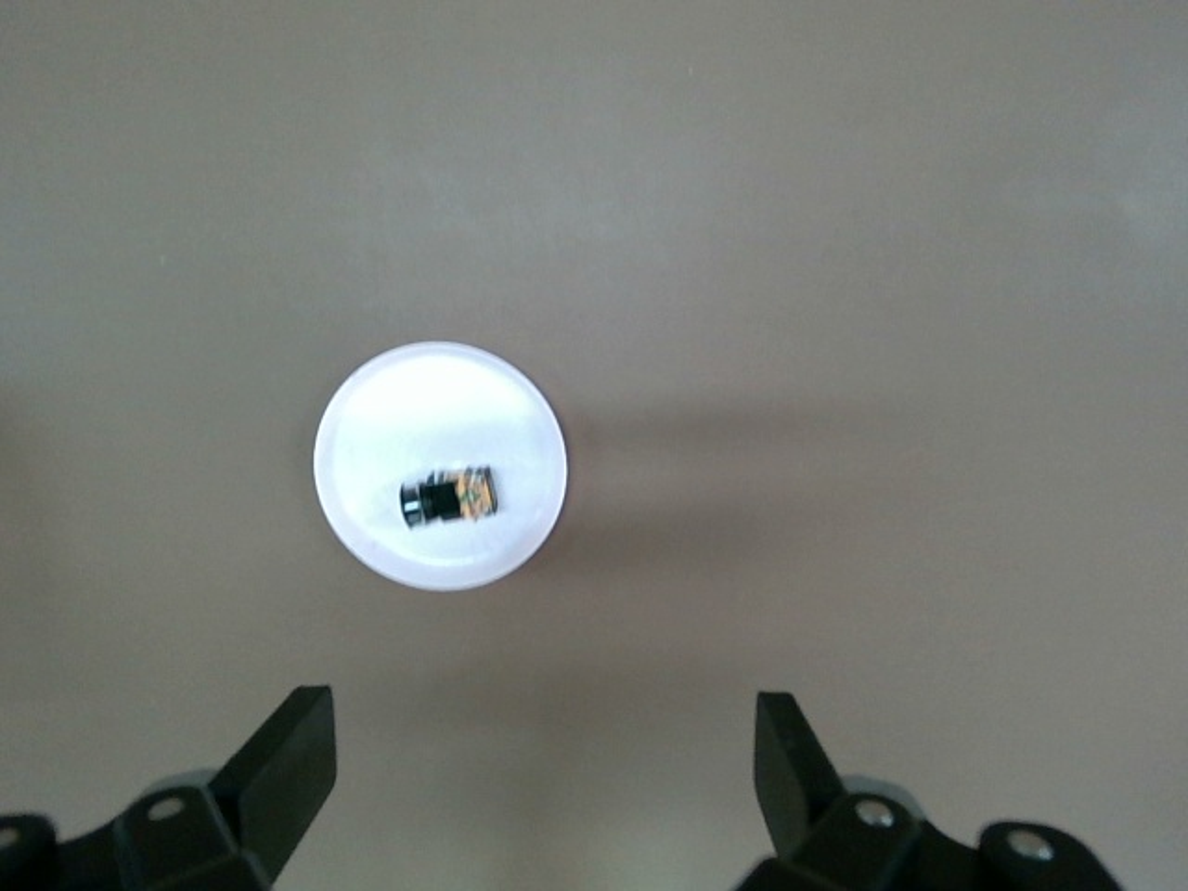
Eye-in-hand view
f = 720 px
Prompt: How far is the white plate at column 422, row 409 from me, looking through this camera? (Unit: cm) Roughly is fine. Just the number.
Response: 53

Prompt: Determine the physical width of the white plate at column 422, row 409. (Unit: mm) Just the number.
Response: 186

